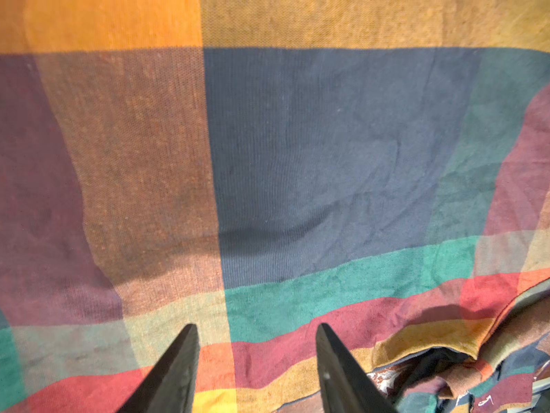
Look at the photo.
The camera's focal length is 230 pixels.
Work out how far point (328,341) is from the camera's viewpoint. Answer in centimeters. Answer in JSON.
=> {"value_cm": 8.0}
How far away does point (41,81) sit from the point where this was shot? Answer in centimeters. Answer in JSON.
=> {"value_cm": 7.7}
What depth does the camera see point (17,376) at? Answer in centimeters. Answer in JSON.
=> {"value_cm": 10.6}
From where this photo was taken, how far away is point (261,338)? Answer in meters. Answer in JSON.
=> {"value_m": 0.148}
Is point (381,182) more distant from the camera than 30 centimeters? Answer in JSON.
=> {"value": false}
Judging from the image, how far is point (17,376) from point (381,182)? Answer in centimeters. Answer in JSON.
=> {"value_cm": 20.9}
